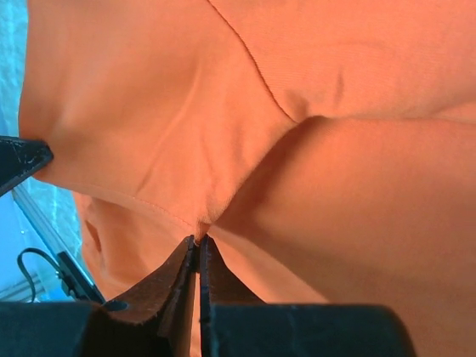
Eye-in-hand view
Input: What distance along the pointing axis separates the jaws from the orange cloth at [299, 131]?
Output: 0.9 centimeters.
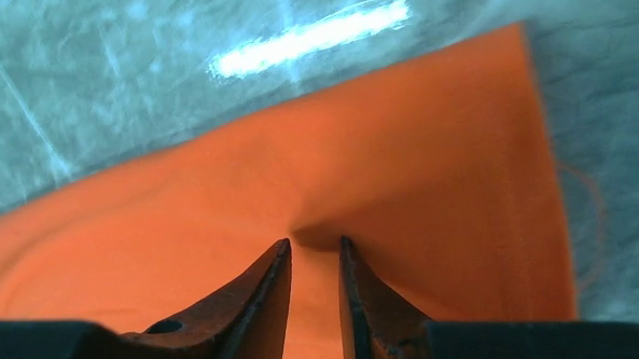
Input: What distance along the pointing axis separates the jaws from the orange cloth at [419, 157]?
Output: 0.5 centimeters.
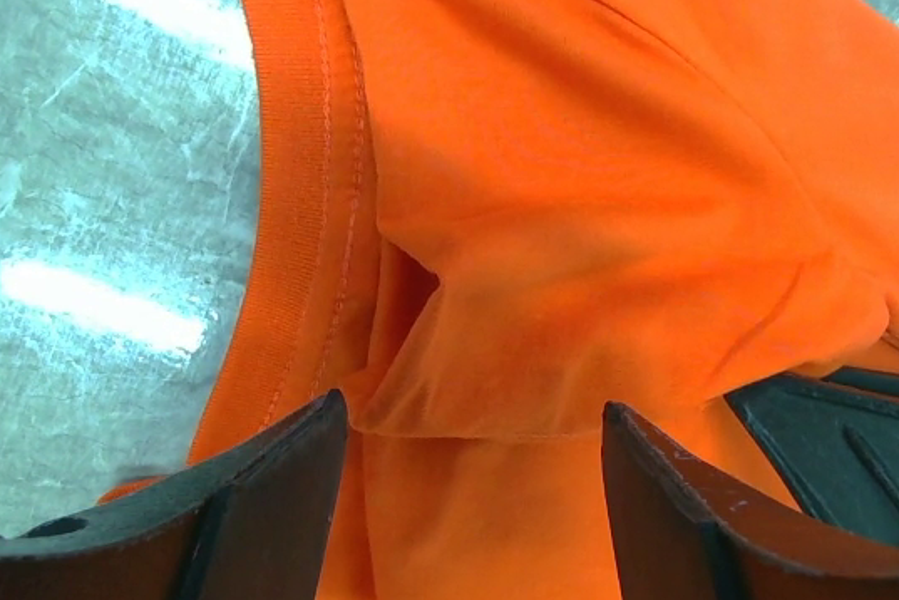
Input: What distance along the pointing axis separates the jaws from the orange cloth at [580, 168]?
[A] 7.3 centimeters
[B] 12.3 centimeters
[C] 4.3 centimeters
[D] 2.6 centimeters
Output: A
